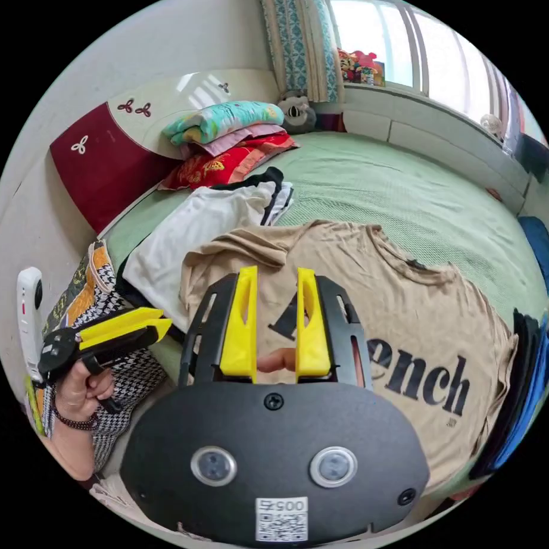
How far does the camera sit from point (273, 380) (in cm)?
18.8

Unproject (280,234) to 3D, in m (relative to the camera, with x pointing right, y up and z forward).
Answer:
(0.010, 0.071, 0.289)

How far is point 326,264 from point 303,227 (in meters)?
0.091

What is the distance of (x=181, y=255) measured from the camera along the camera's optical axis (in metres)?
0.270

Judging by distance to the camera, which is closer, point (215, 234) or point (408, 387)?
point (408, 387)

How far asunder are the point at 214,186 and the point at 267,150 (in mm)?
351

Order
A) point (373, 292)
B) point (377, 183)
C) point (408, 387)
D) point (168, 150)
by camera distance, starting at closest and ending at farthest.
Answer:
point (408, 387), point (373, 292), point (377, 183), point (168, 150)

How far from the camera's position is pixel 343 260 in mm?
266

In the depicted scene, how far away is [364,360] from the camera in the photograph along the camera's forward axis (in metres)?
0.060

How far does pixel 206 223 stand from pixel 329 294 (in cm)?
27.7

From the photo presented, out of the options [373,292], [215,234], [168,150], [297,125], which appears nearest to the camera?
[373,292]

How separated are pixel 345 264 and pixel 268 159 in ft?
2.007

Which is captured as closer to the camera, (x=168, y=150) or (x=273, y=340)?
(x=273, y=340)

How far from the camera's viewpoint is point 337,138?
0.786 meters

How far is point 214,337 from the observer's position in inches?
2.78

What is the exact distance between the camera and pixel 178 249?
0.900ft

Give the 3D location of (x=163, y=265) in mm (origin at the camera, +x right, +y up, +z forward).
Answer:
(-203, 16, 266)

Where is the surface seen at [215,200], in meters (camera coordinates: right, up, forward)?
(-0.130, 0.160, 0.332)

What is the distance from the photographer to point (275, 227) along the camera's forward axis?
286mm

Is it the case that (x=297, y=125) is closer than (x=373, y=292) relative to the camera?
No

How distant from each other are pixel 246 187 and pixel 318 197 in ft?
0.598

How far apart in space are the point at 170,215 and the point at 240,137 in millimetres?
467

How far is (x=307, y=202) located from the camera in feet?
1.238
